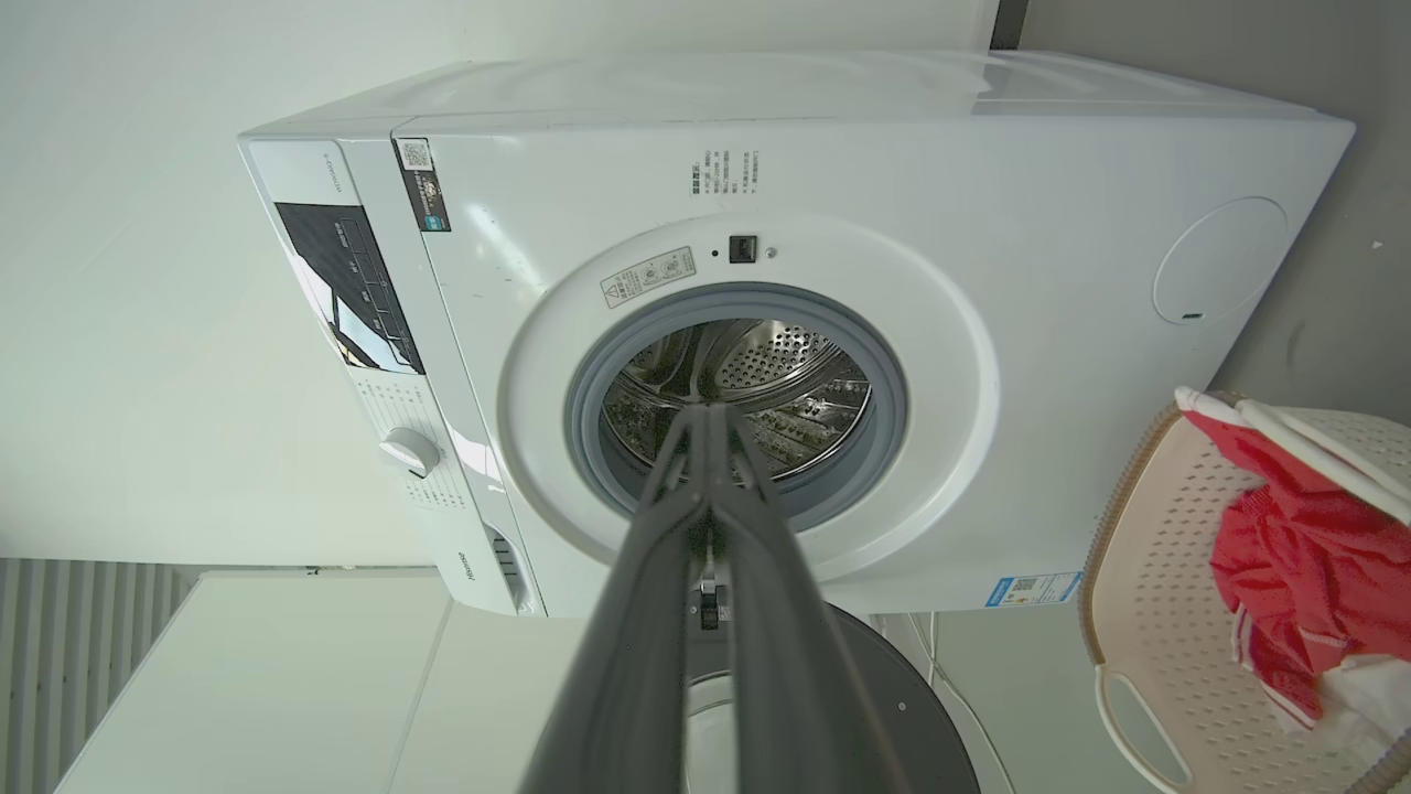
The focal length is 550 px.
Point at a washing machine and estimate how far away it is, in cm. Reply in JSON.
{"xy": [913, 249], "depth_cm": 41.7}
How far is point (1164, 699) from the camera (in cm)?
46.6
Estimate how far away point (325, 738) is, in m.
1.356
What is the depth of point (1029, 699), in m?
0.891
